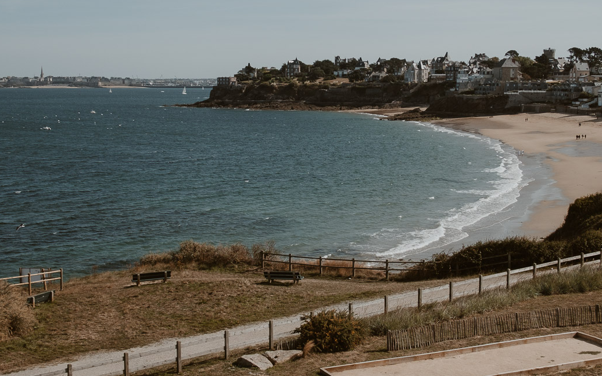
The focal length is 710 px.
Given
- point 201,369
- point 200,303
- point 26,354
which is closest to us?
point 201,369

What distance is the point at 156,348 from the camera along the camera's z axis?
20622mm

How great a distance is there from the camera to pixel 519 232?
41122mm

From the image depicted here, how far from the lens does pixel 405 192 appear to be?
59.8m

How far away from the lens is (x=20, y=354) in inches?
818

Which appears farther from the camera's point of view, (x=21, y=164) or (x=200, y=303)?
(x=21, y=164)

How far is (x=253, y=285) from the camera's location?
27.8 meters

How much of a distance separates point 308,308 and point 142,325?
5.52 metres

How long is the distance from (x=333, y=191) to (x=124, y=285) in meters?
34.4

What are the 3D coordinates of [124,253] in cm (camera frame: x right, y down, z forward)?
(-961, 361, 3934)

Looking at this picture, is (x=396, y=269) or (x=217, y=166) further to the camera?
(x=217, y=166)

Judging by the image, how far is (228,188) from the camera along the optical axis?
63.6 metres

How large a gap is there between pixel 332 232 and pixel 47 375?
29.0m

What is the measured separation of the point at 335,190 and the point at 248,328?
40.3 metres

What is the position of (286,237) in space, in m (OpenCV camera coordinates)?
(-0.84, 3.05, 43.68)

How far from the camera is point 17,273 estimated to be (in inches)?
1366

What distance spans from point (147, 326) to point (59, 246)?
780 inches

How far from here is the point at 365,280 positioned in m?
30.3

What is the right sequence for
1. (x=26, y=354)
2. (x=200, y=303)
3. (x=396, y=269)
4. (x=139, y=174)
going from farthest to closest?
(x=139, y=174) → (x=396, y=269) → (x=200, y=303) → (x=26, y=354)

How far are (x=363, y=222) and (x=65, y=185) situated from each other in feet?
99.5

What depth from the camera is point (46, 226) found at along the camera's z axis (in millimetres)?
46679

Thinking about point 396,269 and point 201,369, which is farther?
point 396,269

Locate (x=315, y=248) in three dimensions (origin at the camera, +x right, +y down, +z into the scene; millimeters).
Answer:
(837, 3484, 40761)
